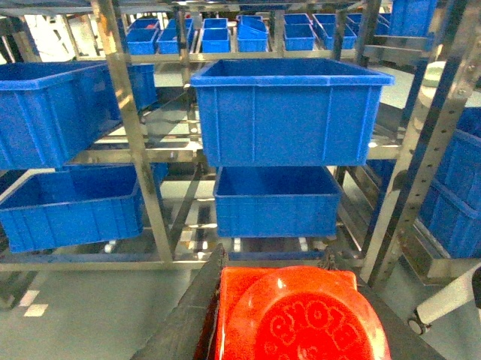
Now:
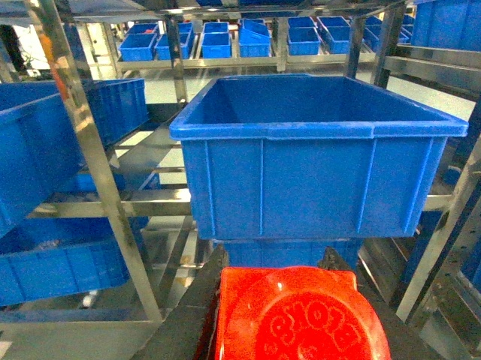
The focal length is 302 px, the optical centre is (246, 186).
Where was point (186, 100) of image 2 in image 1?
[191, 82]
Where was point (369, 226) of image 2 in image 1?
[331, 155]
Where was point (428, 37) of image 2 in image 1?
[402, 27]
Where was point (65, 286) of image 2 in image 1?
[89, 235]
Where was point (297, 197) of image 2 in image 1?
[279, 132]
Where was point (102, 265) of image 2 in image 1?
[121, 218]
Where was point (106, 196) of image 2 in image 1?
[134, 144]
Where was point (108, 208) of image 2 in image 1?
[135, 154]
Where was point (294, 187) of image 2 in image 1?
[277, 124]
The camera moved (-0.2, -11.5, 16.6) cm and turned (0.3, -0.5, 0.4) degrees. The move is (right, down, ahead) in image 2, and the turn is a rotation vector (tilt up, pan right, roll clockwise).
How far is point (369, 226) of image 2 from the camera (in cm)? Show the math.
In image 1: (331, 155)
Lens distortion: small
Without the rotation = (331, 155) rotated by (-0.3, 0.5, -0.4) degrees = (334, 156)
Disparity in y = 156 - 226 = -70 px
Pixels from centre = 156 - 186 = -30 px
Depth = (focal length * move down - pixels from centre * move ahead) / disparity = (302 * (-11.5) - (-30) * 16.6) / (-70) = (-3473 - (-498)) / (-70) = -2975 / (-70) = 42.5 cm
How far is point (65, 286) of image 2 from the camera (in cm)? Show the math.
In image 1: (89, 235)
Lens distortion: small
Without the rotation = (89, 235) rotated by (-0.3, 0.5, -0.4) degrees = (93, 237)
Disparity in y = 237 - 286 = -49 px
Pixels from centre = 237 - 186 = 51 px
Depth = (focal length * move down - pixels from centre * move ahead) / disparity = (302 * (-11.5) - 51 * 16.6) / (-49) = (-3473 - 846.6) / (-49) = -4319.6 / (-49) = 88.2 cm
